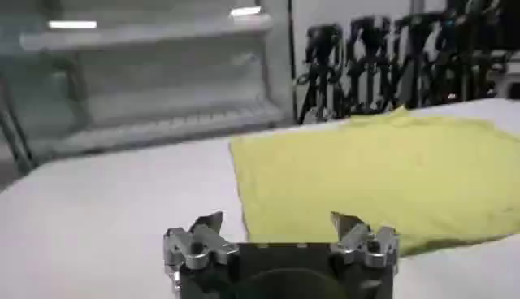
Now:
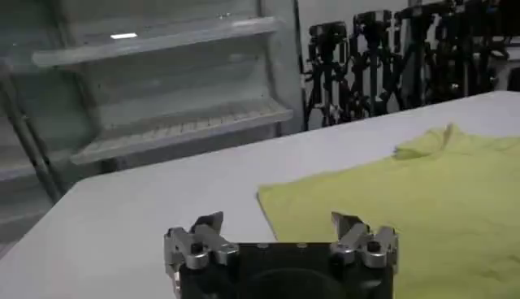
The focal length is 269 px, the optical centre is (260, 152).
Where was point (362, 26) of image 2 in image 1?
[360, 31]
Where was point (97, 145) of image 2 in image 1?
[82, 135]
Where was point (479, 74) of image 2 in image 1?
[478, 86]
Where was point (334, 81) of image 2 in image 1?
[329, 85]
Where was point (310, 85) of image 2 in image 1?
[305, 88]
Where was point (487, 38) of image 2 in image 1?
[486, 51]
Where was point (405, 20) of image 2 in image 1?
[404, 28]
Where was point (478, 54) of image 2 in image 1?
[477, 67]
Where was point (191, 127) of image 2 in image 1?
[181, 121]
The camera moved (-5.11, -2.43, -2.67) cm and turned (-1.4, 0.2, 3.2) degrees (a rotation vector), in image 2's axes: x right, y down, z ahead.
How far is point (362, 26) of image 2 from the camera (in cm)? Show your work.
Match in image 1: (360, 31)
Lens distortion: small
With the camera's turn undone = (360, 31) rotated by (1.4, -0.2, -3.2) degrees = (353, 18)
Shift in x = 353 - 362 = -9 px, too small to triangulate
Estimated depth: about 128.6 cm
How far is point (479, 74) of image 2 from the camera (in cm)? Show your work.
Match in image 1: (478, 86)
Lens distortion: small
With the camera's turn undone = (478, 86) rotated by (1.4, -0.2, -3.2) degrees = (474, 67)
Shift in y = 67 - 74 = -7 px, too small to triangulate
Estimated depth: about 134.9 cm
